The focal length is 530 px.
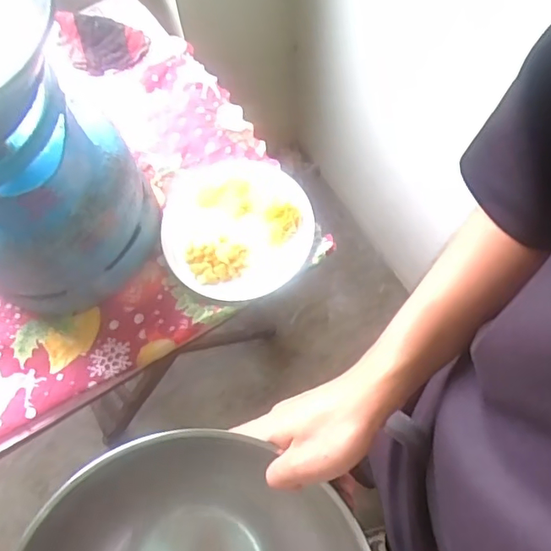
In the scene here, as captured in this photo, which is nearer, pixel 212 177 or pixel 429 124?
pixel 212 177

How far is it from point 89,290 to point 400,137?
0.684 meters

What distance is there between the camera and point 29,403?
0.682 meters

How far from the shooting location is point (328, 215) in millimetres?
1541

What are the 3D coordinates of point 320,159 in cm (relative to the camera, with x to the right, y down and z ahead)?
(12.6, -32.4, 148.6)

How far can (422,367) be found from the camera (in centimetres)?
33.6

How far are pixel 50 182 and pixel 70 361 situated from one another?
0.858 feet

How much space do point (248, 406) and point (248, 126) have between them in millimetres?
641

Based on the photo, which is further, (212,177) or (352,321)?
(352,321)

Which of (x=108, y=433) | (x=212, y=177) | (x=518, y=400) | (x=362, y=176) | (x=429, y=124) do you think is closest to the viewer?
(x=518, y=400)

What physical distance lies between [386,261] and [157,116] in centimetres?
81.7

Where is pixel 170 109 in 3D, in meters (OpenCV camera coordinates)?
(-0.169, -0.267, 0.855)

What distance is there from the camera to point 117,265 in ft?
2.297

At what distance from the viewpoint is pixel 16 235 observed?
565 millimetres

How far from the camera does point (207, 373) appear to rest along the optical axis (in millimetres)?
1247

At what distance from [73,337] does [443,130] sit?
64.5 cm

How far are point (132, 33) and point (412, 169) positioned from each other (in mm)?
579

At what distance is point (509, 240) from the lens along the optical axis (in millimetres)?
351

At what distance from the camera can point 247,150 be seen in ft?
2.674

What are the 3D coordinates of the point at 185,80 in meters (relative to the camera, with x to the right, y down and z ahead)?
(-0.147, -0.318, 0.870)

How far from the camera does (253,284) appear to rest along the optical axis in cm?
71.4

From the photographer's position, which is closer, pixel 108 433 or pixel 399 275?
pixel 108 433

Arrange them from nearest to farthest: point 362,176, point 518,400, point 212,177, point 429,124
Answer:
point 518,400 < point 212,177 < point 429,124 < point 362,176
